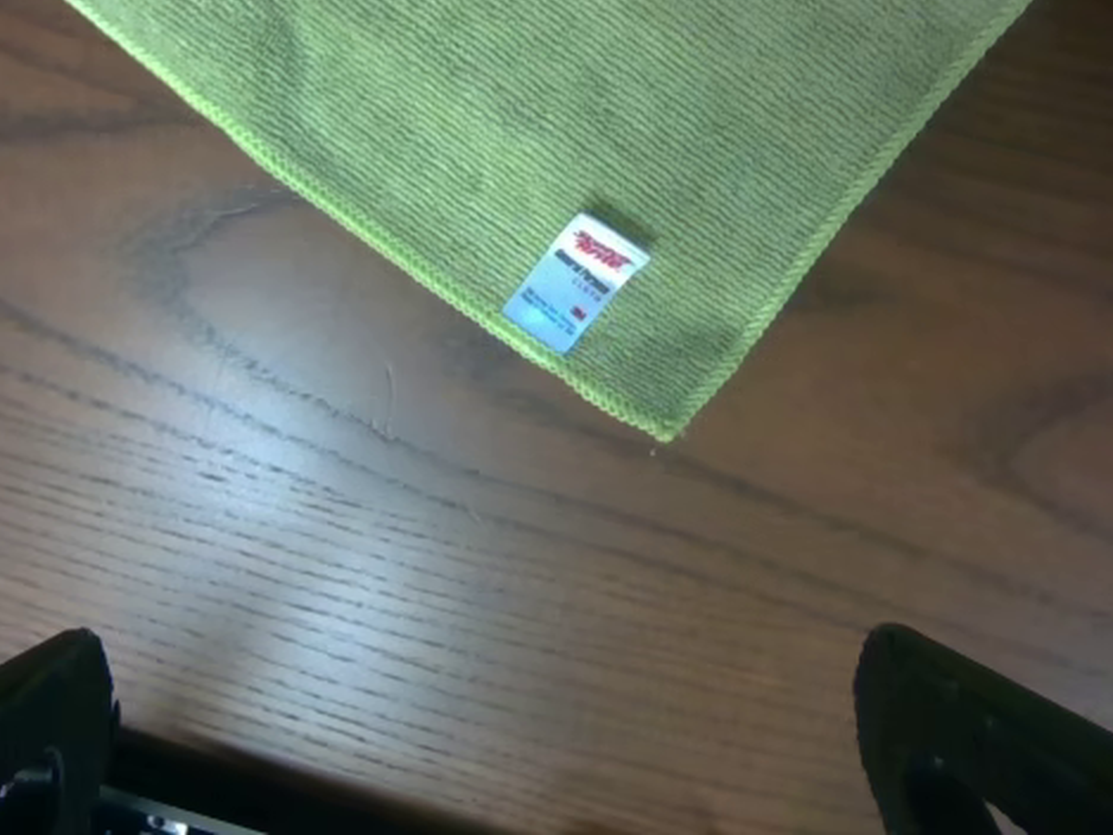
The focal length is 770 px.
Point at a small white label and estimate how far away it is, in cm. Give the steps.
Location: (573, 283)
Edges: (527, 336), (615, 233)
Apparent size = √((615 - 527)² + (336 - 233)²) = 135 px
Actual size ≈ 3.5 cm
Distance = focal length × actual size / apparent size = 770 × 3.5 / 135 = 20.0 cm
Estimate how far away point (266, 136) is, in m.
0.20
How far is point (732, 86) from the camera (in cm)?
19.2
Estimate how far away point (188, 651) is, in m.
0.25
